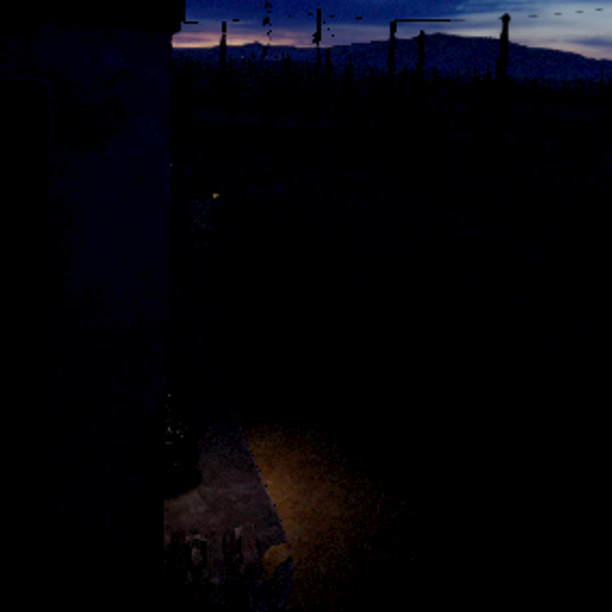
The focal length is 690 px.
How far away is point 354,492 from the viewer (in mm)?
8270

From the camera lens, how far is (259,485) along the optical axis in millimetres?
8267

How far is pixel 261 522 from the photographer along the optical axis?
7.66 metres

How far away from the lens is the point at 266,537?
745cm

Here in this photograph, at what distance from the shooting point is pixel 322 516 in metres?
7.83

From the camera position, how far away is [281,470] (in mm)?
8611

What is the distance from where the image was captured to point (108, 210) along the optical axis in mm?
5092

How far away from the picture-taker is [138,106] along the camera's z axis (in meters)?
4.91

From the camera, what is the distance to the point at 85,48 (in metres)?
4.66
